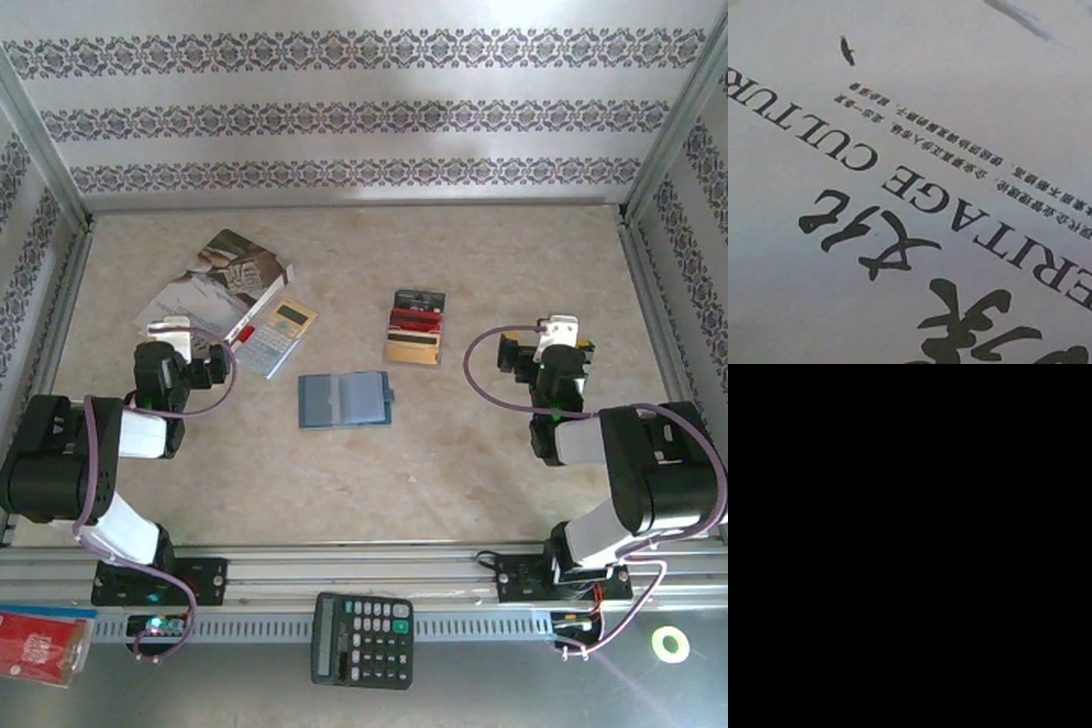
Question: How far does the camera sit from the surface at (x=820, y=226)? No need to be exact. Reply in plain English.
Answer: Roughly 0.14m from the viewpoint.

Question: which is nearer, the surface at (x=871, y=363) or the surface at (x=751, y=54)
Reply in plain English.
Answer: The surface at (x=871, y=363).

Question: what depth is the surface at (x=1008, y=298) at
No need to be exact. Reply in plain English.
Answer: 0.12m, roughly.

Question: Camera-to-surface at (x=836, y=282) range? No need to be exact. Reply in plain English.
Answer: Looks like 0.13m.

